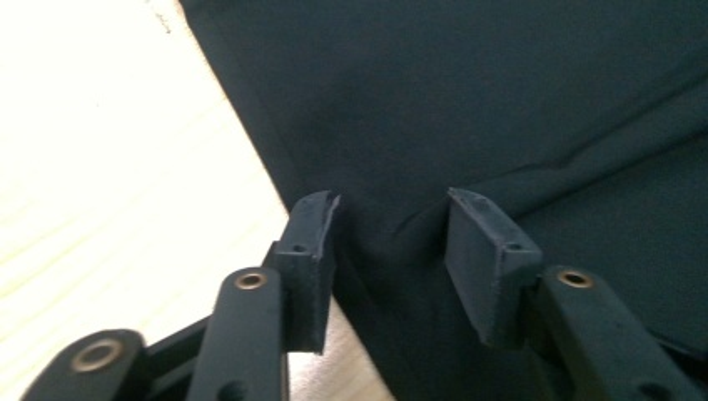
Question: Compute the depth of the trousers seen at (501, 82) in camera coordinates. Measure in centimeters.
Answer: 13.9 centimeters

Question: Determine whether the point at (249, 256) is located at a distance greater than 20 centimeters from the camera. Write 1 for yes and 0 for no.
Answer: 0

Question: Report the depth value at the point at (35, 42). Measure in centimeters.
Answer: 17.1 centimeters

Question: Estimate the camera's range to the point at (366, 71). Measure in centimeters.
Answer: 14.3 centimeters

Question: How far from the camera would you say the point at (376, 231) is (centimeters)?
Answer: 10.4 centimeters

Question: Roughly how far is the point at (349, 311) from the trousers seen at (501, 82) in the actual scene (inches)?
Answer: 4.1 inches

